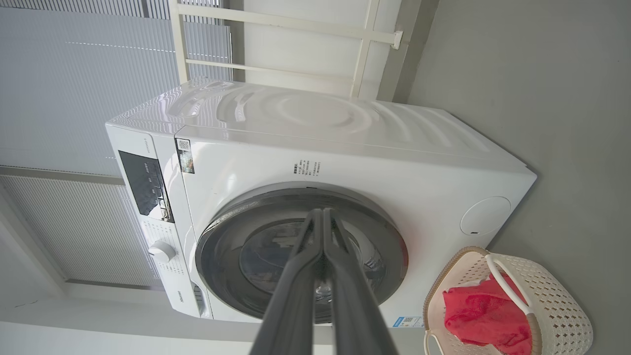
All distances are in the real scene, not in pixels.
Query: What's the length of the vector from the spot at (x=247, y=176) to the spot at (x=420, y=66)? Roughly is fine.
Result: 107 centimeters.
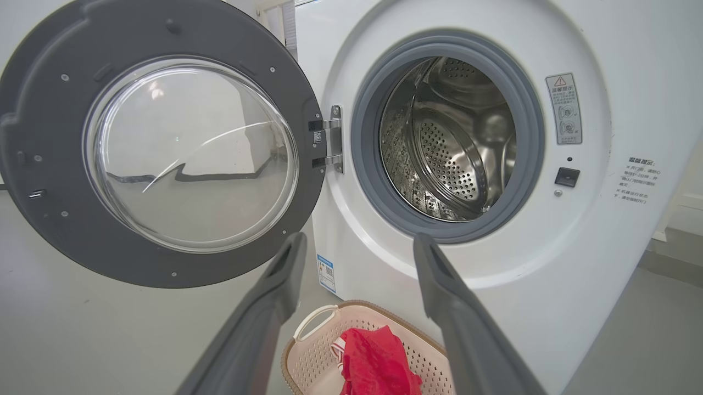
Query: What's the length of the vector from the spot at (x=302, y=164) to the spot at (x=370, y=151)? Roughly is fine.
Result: 15 centimeters.
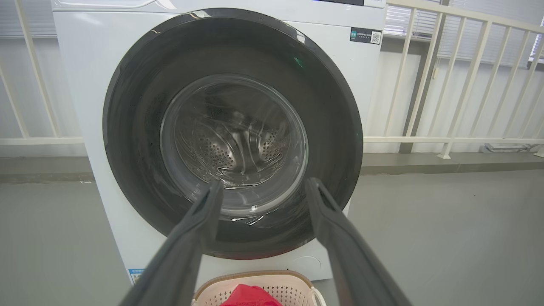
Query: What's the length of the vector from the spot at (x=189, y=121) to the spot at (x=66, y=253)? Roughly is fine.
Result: 77 centimeters.
